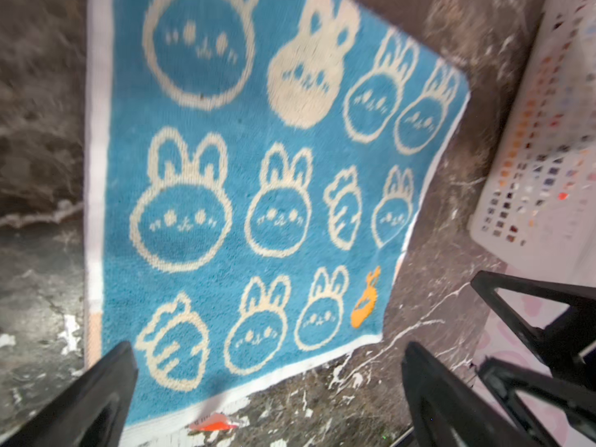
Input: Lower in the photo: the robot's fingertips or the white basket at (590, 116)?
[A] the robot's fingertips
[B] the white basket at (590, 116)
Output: A
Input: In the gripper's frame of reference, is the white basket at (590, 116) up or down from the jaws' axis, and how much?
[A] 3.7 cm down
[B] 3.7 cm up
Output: B
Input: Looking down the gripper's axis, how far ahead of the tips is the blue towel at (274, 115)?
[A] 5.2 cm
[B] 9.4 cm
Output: B
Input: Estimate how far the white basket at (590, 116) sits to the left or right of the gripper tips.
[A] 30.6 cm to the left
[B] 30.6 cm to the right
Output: B
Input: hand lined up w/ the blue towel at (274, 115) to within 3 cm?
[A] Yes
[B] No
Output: B
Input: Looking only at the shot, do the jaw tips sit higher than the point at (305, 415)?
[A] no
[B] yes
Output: B
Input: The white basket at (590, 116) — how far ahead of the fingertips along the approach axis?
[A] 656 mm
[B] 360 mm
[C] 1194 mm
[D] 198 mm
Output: D
